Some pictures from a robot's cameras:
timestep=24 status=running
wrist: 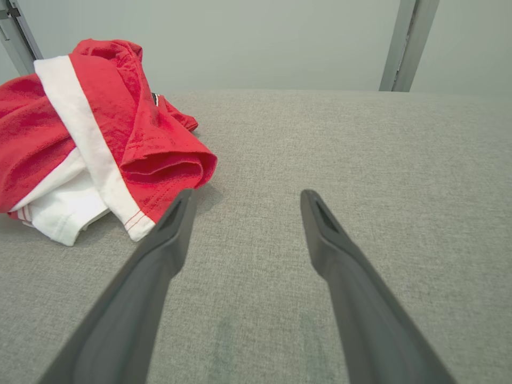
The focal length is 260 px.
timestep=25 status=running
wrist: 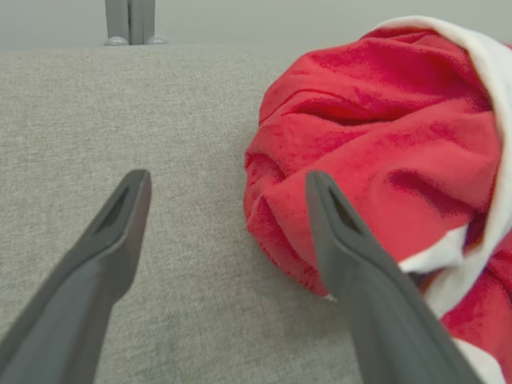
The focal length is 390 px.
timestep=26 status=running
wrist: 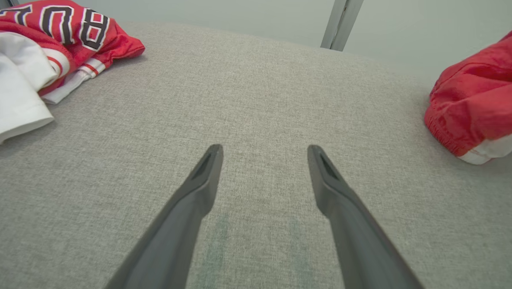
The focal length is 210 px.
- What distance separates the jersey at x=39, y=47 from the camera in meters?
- 0.174 m.
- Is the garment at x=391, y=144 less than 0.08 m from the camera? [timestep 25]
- No.
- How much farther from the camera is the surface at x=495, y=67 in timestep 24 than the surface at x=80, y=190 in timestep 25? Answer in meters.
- 0.410 m.
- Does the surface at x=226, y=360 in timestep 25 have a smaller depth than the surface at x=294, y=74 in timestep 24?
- Yes.
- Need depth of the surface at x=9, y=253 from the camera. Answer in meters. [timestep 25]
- 0.153 m.
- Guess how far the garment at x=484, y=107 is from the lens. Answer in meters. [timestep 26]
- 0.164 m.
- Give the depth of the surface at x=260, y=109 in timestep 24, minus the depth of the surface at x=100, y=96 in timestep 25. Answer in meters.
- 0.103 m.
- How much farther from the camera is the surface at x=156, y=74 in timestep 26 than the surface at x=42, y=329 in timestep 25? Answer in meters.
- 0.173 m.
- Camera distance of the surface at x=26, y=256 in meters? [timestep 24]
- 0.192 m.
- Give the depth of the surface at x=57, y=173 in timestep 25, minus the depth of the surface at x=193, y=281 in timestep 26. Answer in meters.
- 0.069 m.
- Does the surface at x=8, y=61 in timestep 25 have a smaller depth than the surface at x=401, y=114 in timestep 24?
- Yes.
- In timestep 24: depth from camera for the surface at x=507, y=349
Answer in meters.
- 0.142 m.
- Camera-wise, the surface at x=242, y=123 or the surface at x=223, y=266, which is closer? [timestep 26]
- The surface at x=223, y=266.
